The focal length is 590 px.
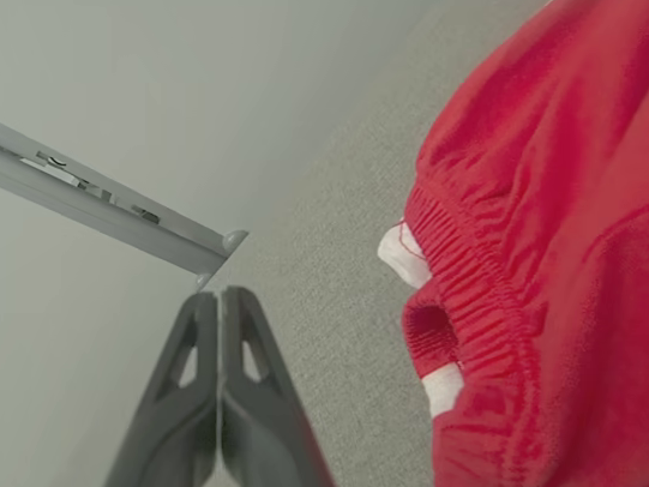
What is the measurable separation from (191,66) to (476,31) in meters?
0.392

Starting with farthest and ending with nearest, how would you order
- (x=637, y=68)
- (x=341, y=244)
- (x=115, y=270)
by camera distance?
(x=115, y=270), (x=341, y=244), (x=637, y=68)

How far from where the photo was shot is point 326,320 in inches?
11.89

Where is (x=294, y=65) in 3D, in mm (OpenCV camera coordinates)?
(-35, -198, 664)

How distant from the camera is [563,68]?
0.528ft

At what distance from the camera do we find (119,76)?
62.2 centimetres

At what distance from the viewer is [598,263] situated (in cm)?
11.3

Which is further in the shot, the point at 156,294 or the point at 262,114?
the point at 156,294

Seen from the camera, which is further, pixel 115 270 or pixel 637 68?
pixel 115 270

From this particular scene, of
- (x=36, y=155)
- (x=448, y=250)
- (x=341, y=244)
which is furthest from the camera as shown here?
(x=36, y=155)

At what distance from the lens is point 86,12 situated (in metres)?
0.577

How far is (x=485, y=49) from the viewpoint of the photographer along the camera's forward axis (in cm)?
31.0

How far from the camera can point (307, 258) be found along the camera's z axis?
13.57 inches

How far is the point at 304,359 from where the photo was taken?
30.0cm

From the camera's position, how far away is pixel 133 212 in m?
0.731

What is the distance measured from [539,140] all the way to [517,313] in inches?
1.73

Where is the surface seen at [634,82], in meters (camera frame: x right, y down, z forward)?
(0.066, -0.035, 0.141)

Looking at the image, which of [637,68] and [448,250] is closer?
[637,68]

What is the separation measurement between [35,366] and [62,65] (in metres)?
0.464

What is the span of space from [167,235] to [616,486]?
2.285 ft

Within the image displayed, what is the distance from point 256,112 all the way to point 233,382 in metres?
0.634

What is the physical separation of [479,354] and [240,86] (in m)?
0.572

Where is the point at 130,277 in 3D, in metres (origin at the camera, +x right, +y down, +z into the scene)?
(-0.262, 0.046, 0.772)
